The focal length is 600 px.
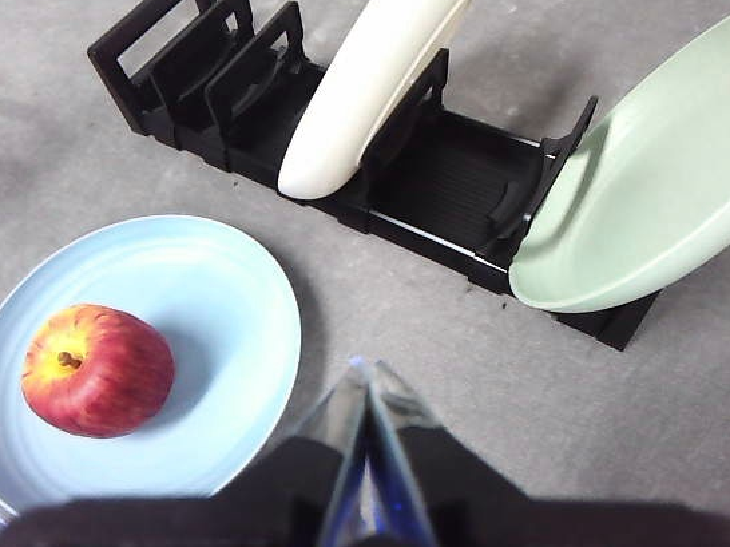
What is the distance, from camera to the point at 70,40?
0.554 metres

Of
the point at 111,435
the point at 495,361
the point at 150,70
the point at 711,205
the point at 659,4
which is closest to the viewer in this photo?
the point at 711,205

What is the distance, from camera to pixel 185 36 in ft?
1.388

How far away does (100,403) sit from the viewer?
0.306 m

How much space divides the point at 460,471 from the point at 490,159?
1.230ft

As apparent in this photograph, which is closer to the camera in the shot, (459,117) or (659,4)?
(459,117)

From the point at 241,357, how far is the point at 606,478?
0.217 metres

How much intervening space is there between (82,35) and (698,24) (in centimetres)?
53.8

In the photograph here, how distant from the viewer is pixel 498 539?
54 mm

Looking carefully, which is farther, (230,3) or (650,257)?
(230,3)

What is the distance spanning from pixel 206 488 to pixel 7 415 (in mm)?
134

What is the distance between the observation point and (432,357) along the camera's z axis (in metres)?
0.366

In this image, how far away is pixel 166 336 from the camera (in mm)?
385

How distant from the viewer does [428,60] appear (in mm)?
363

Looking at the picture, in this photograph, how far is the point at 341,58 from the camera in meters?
0.263

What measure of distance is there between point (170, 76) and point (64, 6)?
24.5cm

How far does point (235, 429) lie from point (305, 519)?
30.0cm

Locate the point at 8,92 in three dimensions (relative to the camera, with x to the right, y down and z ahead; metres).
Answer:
(-0.309, -0.157, 0.525)

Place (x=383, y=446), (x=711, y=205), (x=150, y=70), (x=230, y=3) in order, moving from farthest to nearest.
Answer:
(x=230, y=3) → (x=150, y=70) → (x=711, y=205) → (x=383, y=446)

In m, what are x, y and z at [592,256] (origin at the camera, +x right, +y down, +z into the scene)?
(0.124, -0.010, 0.328)

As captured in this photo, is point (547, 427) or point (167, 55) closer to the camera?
point (547, 427)

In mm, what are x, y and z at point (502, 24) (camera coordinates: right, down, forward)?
(117, -213, 514)

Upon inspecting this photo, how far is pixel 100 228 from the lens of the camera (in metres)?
0.440
